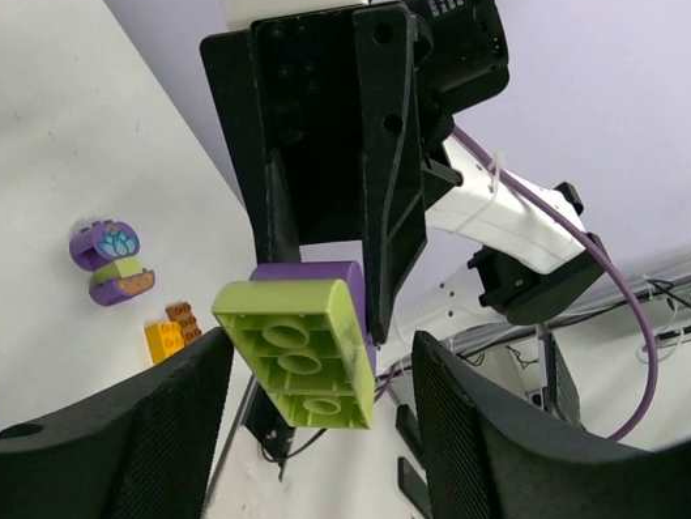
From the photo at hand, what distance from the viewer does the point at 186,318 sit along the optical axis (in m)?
0.59

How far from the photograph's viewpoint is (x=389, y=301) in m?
0.19

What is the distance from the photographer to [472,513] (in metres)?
0.07

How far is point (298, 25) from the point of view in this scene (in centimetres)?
19.4

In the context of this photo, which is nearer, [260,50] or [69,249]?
[260,50]

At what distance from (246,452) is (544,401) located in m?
0.48

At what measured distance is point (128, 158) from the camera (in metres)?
0.63

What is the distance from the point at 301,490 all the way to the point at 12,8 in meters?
0.67

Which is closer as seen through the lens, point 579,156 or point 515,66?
point 515,66

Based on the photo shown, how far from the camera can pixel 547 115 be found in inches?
30.32

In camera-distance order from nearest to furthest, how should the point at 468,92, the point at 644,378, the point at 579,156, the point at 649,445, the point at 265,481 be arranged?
the point at 468,92, the point at 265,481, the point at 579,156, the point at 644,378, the point at 649,445

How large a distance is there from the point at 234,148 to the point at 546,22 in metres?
0.66

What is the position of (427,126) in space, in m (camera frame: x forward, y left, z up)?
(0.317, -0.050, 0.082)

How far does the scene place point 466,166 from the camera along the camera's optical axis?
1.243 ft

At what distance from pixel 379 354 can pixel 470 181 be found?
1.017 feet

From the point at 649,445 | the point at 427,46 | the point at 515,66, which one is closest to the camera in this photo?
the point at 427,46

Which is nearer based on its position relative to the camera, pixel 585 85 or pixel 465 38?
pixel 465 38

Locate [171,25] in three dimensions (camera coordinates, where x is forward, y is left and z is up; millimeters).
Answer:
(737, 250, 336)

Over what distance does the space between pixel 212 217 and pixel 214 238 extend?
0.04 meters

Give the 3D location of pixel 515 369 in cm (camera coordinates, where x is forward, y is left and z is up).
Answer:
(103.2, -34.4, -22.3)

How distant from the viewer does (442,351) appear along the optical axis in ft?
0.40

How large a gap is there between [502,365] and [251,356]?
967mm

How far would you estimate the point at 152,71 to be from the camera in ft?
2.53
